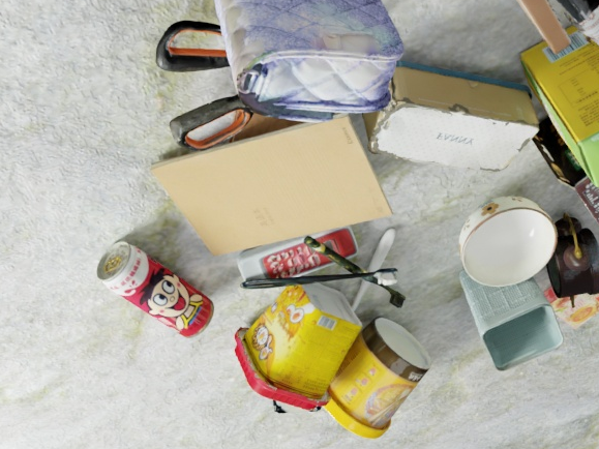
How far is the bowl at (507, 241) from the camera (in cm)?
110.1
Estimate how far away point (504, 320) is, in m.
1.113
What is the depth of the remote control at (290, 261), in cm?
108.1
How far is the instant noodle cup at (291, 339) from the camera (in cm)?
112.1
